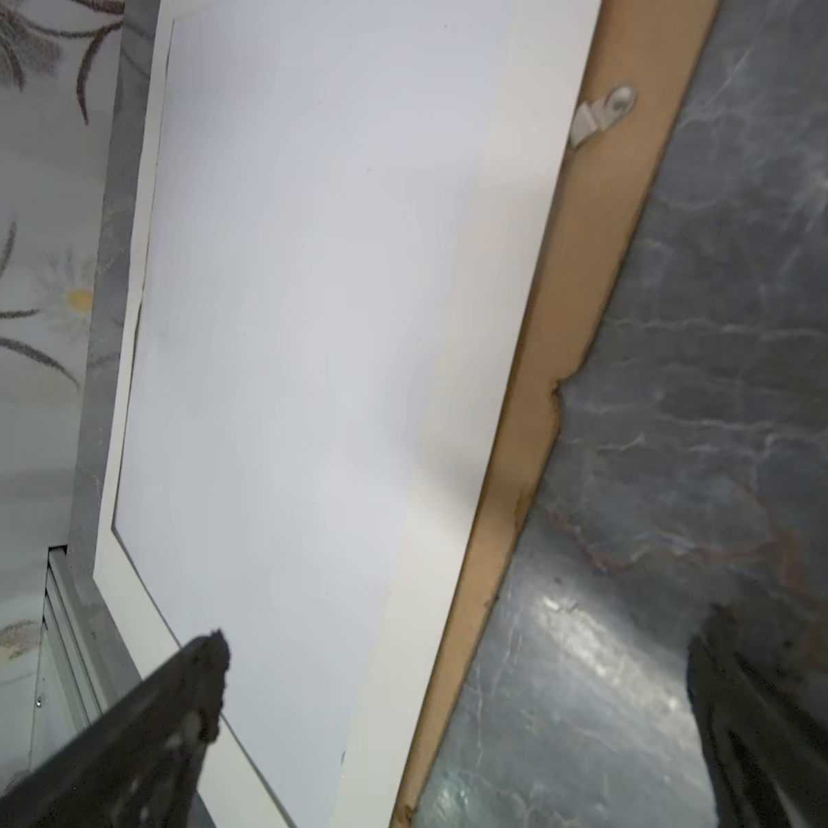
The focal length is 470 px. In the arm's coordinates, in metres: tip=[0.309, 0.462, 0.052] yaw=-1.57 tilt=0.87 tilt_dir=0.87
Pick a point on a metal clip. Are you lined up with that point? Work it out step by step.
Metal clip: at (602, 113)
Going straight down, the gripper lands at: (533, 614)
Offset right in the image ≈ 0.022 m
Offset up in the image ≈ 0.112 m
Image right, in the arm's axes = (cos(yaw), sin(yaw)) = (cos(-1.57), sin(-1.57)) = (0.001, -1.000)
Image up, in the arm's axes = (-sin(yaw), cos(yaw)) = (1.000, 0.001)
Move = offset right * image right + offset up * image up = 0.022 * (0.001, -1.000) + 0.112 * (1.000, 0.001) = (0.112, -0.022) m
New position = tip + move = (0.309, 0.462) + (0.112, -0.022) = (0.421, 0.440) m
Distance to move = sqrt(0.112^2 + (-0.022)^2) = 0.114 m
Lined up (within 0.02 m)? 0.114 >= 0.02, so no
